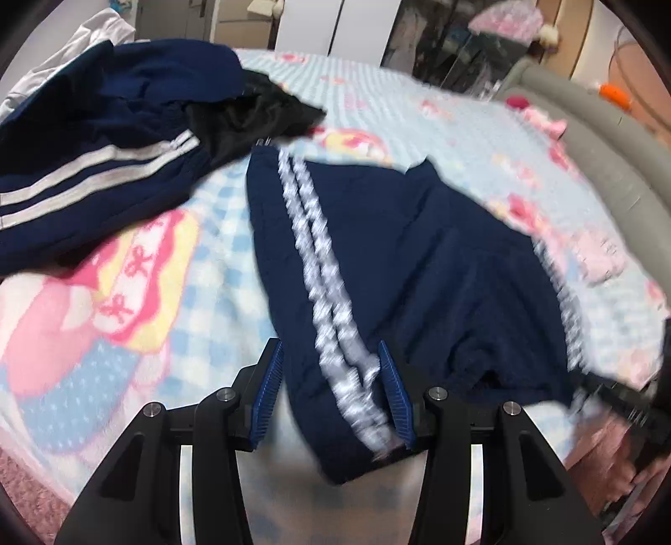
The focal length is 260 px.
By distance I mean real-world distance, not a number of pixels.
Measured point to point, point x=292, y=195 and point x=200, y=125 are 0.142 m apart.
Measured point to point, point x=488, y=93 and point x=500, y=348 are 1.643 m apart.
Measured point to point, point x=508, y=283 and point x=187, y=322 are 0.248 m apart.
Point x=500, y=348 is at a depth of 0.150 m.
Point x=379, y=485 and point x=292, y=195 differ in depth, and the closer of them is point x=379, y=485.
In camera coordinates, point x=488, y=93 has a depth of 1.007 m.
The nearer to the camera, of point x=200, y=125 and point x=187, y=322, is point x=187, y=322.
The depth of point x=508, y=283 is 0.193 m.
